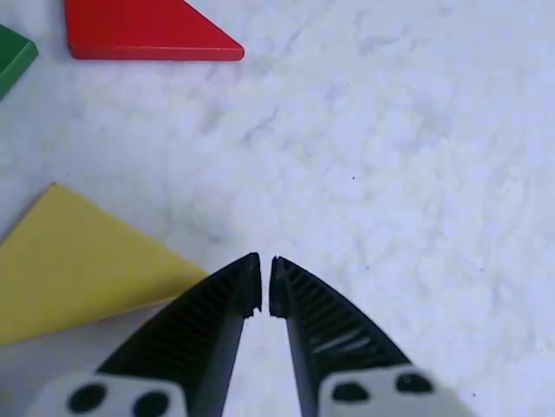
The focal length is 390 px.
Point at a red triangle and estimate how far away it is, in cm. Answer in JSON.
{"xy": [140, 26], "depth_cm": 15.7}
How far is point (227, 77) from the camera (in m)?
0.171
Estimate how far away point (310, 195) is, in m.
0.169
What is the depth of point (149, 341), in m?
0.093
